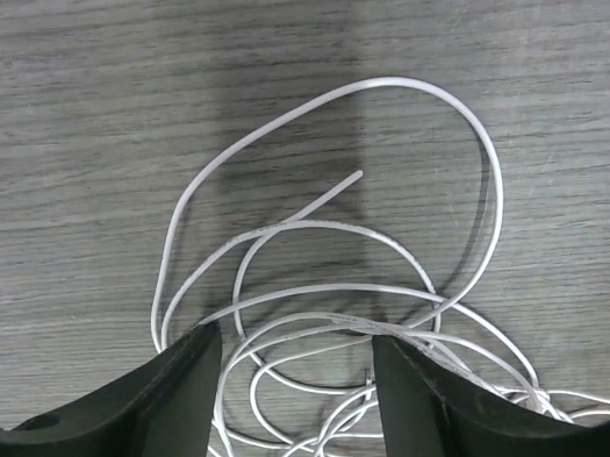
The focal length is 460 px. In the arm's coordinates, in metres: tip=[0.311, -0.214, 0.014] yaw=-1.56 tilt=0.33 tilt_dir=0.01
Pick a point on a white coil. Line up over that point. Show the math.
White coil: at (328, 290)
Where the gripper would land: (295, 334)
Gap right in the image ≈ 0.010 m
Gap up in the image ≈ 0.018 m
Image right, in the arm's axes = (cos(yaw), sin(yaw)) = (cos(-1.56), sin(-1.56)) = (0.011, -1.000)
Image up, in the arm's axes = (-sin(yaw), cos(yaw)) = (1.000, 0.011)
Move = gap right × image right + gap up × image up = 0.010 × (0.011, -1.000) + 0.018 × (1.000, 0.011) = (0.018, -0.010) m
Goal = tip + move = (0.311, -0.214) + (0.018, -0.010) = (0.329, -0.224) m
Distance to move = √(0.018² + (-0.010)²) = 0.021 m
Lined up to begin with (within 0.02 m)? 0.021 ≥ 0.02, so no
